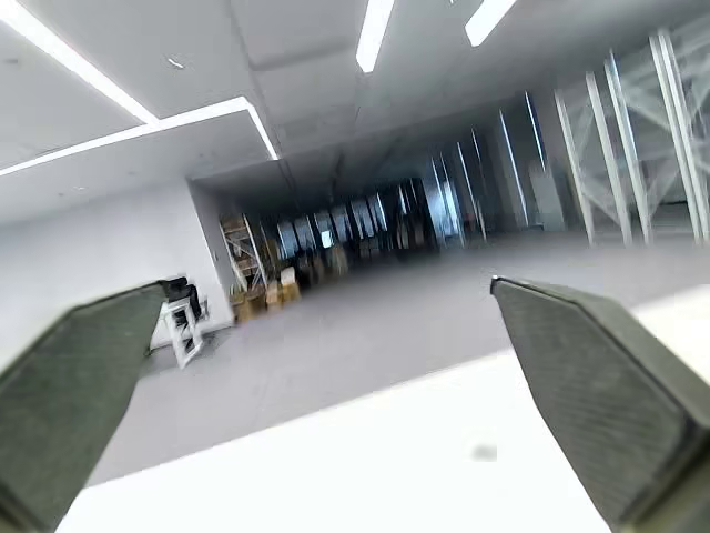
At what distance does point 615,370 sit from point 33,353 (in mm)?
94

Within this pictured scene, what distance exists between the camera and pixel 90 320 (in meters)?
0.065

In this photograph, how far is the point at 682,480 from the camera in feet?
0.148

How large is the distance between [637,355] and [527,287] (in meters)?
0.028

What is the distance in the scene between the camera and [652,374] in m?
0.049

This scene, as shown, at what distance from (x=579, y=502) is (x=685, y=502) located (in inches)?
9.84

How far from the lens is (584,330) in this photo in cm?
6.1

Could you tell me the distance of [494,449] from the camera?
0.995 feet

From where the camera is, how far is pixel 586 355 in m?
0.061

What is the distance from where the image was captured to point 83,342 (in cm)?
6.4

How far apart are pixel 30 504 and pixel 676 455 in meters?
0.097

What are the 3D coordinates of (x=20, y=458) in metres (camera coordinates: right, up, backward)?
(-0.052, -0.028, -0.051)

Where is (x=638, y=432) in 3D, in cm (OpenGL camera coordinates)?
(4.4, -2.3, -5.1)

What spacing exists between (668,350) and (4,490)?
0.105m

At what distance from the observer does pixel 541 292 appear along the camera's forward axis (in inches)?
2.87

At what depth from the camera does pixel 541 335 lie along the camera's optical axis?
0.240ft

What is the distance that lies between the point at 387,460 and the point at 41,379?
33.4 centimetres

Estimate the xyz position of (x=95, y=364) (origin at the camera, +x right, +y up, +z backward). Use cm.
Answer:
(-5.0, -1.7, -6.6)
